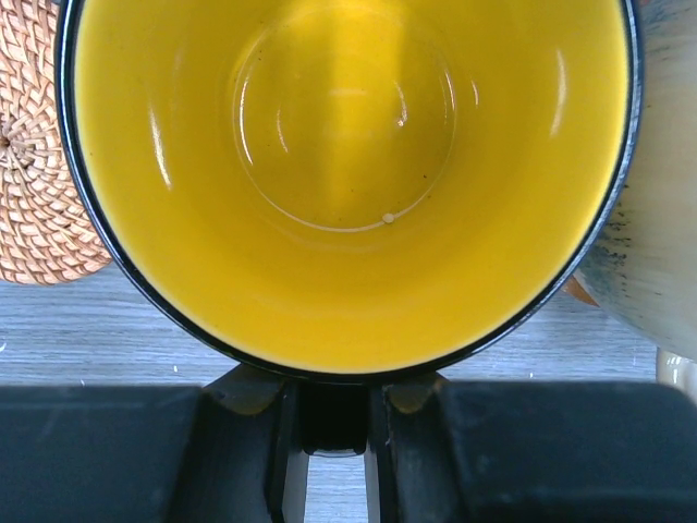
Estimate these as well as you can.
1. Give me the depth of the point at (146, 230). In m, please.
About 0.083 metres.
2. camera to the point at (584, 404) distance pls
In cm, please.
3.3 centimetres or so.
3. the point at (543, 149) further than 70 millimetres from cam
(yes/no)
yes
